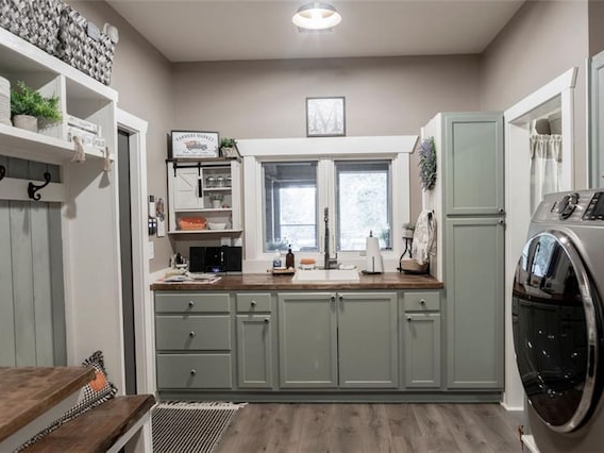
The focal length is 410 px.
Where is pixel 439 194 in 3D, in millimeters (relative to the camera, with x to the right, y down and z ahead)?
(1003, -236, 2955)

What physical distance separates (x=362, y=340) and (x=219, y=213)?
163 centimetres

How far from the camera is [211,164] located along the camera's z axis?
353 cm

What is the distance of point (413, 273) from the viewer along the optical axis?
10.7ft

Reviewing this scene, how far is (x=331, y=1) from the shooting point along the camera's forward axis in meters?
2.59

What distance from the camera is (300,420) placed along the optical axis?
2.80 metres

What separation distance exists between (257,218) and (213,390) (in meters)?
1.45

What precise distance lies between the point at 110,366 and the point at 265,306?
3.84 ft

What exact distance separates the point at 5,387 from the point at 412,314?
8.01ft

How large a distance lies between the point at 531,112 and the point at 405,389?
2.06 m

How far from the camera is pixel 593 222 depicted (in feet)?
3.84

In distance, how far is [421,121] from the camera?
11.5ft

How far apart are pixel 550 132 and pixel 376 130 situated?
1.32 metres

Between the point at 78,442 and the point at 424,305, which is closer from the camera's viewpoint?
the point at 78,442

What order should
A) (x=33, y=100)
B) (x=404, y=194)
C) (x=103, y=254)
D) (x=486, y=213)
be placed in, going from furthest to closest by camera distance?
(x=404, y=194) > (x=486, y=213) > (x=103, y=254) > (x=33, y=100)

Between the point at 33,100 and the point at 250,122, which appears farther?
the point at 250,122

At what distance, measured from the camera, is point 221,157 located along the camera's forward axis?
3510mm

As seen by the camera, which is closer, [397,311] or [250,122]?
[397,311]

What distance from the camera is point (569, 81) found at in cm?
198

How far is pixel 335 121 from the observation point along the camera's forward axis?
3.56 m

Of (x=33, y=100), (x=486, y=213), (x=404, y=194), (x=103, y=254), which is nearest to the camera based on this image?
(x=33, y=100)

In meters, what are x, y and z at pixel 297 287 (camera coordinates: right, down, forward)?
(-0.03, 0.44, 2.99)

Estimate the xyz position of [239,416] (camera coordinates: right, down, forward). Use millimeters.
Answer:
(-431, 1321, 2877)
